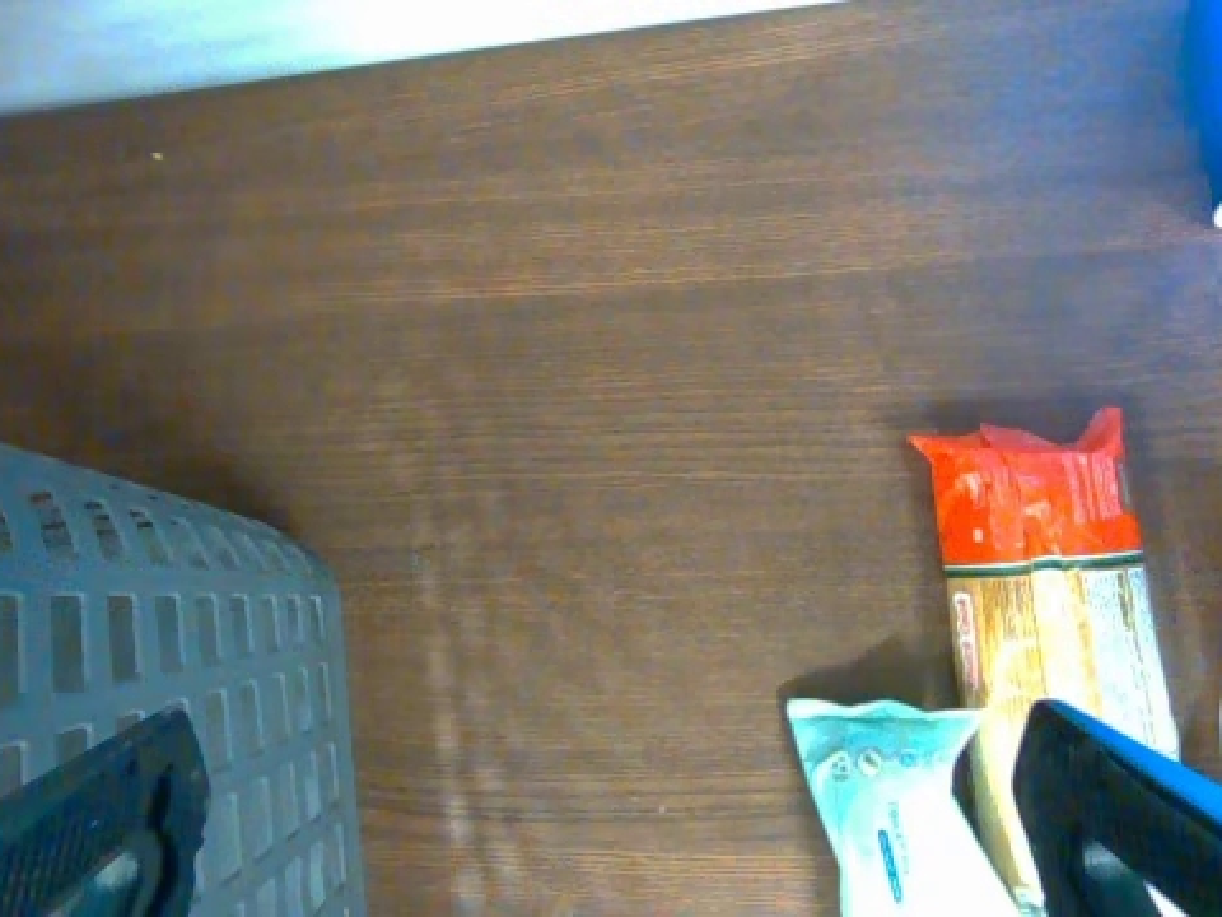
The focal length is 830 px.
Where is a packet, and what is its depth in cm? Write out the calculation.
Pixel: (1034, 510)
Edge pixels: (958, 676), (1156, 642)
Size in the image = sqrt((1156 - 958)**2 + (676 - 642)**2) = 201 px
Actual size ~ 8.1 cm
Depth = focal length * actual size / size in the image = 830 * 8.1 / 201 = 33.4 cm
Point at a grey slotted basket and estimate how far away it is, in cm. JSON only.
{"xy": [123, 602], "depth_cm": 26.1}
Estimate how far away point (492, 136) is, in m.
0.464
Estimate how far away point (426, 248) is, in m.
0.462
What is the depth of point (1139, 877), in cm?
7.6
